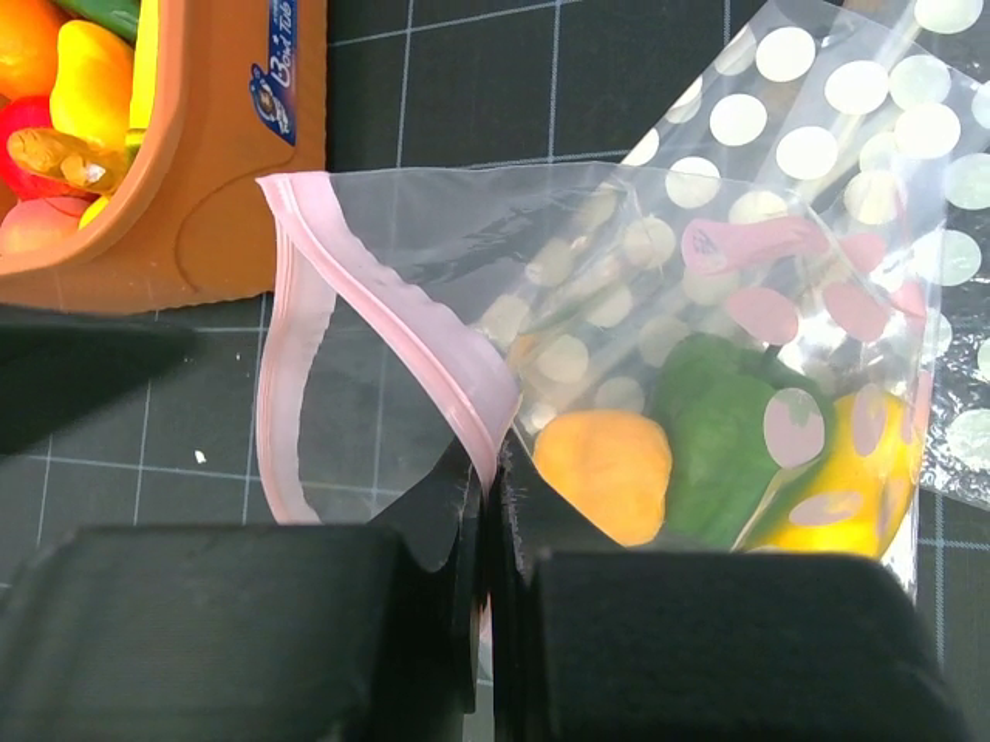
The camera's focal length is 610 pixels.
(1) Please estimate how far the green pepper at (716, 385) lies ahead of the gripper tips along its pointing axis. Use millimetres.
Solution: Looks like 104 mm.
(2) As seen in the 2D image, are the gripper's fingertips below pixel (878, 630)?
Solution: No.
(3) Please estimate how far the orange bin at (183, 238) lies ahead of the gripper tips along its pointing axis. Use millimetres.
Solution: Looks like 170 mm.
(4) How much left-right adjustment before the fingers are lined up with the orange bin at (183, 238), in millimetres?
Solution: 161 mm to the left to line up with the orange bin at (183, 238).
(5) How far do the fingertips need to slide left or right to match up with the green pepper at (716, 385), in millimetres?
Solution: For the green pepper at (716, 385): 111 mm to the right.
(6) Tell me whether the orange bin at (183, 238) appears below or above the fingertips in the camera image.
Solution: The orange bin at (183, 238) appears above the fingertips in the camera image.
